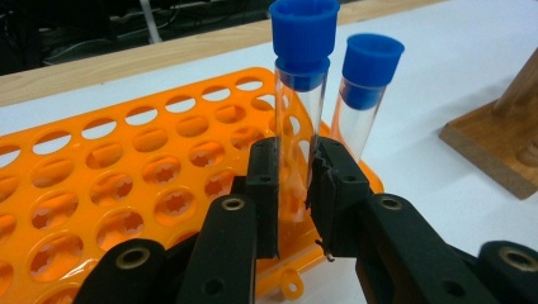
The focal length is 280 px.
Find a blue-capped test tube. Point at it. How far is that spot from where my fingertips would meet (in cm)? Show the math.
Where the fingertips would meet: pixel (292, 170), depth ~ 11.4 cm
Blue-capped test tube: pixel (374, 51), depth ~ 7.7 cm
Forward = object depth - fingertip depth = 7.7 - 11.4 = -3.7 cm
Right of the fingertips ~ 2.0 cm
Down from the fingertips ~ -3.6 cm
Distance = sqrt(forward**2 + right**2 + down**2) = sqrt((-3.7)**2 + 2.0**2 + (-3.6)**2) = 5.5 cm
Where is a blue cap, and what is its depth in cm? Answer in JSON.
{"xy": [303, 18], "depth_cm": 5.3}
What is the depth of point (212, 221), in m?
0.07
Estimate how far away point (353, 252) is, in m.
0.08
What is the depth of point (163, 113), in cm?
15.8
